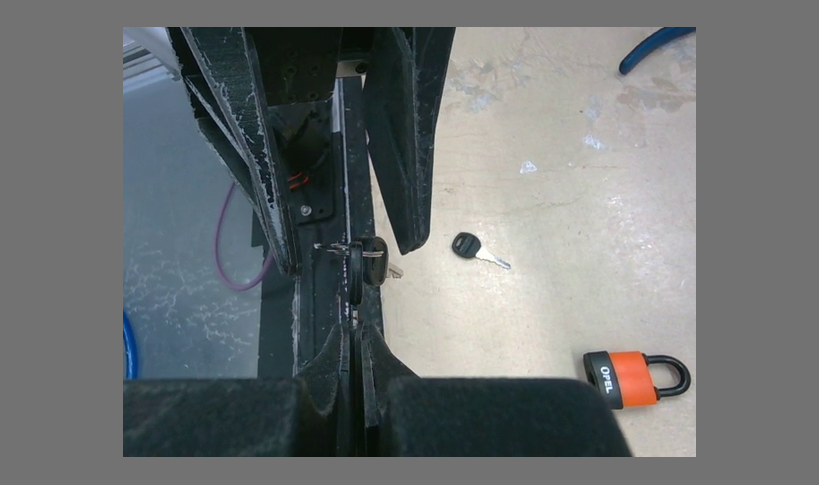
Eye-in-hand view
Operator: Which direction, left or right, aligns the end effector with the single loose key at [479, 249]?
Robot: right
